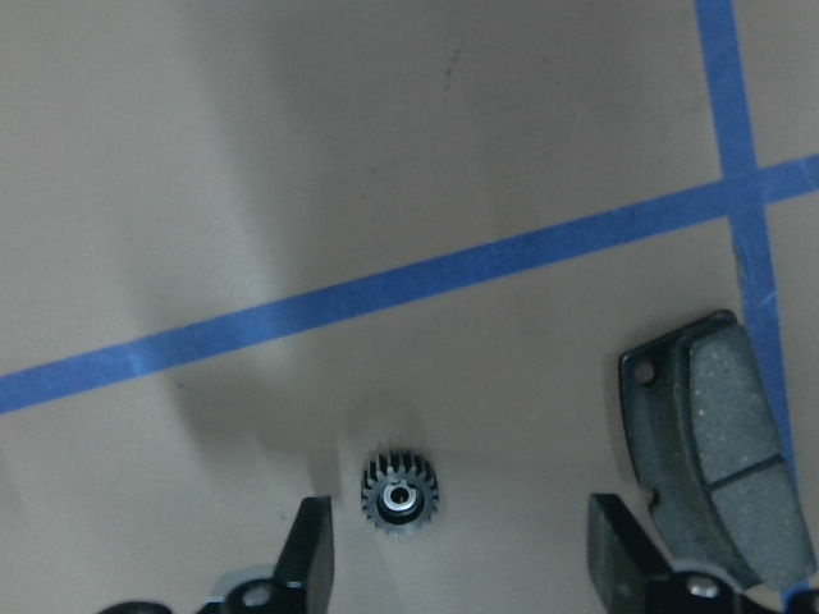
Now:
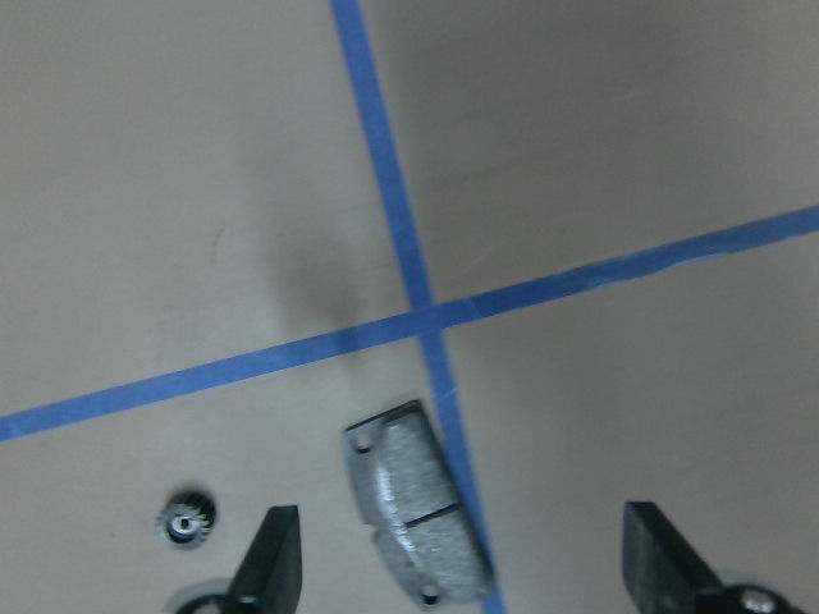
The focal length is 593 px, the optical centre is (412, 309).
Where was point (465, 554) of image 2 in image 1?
[790, 522]
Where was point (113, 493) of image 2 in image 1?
[286, 456]
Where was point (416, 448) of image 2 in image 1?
[736, 376]
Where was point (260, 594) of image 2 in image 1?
on the gripper
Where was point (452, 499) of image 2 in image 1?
[776, 447]
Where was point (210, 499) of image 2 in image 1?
[428, 459]
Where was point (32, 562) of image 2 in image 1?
[165, 561]
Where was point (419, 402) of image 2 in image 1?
[730, 312]
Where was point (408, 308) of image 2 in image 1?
[719, 175]
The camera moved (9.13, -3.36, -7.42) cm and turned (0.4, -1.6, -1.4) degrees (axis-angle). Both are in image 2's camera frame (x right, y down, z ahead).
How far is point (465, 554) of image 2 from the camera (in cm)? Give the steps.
In image 1: (790, 522)
Lens distortion: small
Without the rotation = (790, 522) rotated by (-0.4, 1.6, 1.4) degrees = (809, 540)
Shift in x = 809 - 465 = 344 px
Pixels from centre = 809 - 412 = 397 px
Depth = (focal length * move right - pixels from centre * move ahead) / shift = (593 * 9.13 - 397 * (-7.42)) / 344 = (5414.09 - (-2945.74)) / 344 = 8359.83 / 344 = 24.3 cm
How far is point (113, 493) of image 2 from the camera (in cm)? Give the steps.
In image 1: (286, 456)
Lens distortion: small
Without the rotation = (286, 456) rotated by (-0.4, 1.6, 1.4) degrees = (299, 457)
Shift in x = 299 - 113 = 186 px
Pixels from centre = 299 - 412 = -113 px
Depth = (focal length * move right - pixels from centre * move ahead) / shift = (593 * 9.13 - (-113) * (-7.42)) / 186 = (5414.09 - 838.46) / 186 = 4575.63 / 186 = 24.6 cm
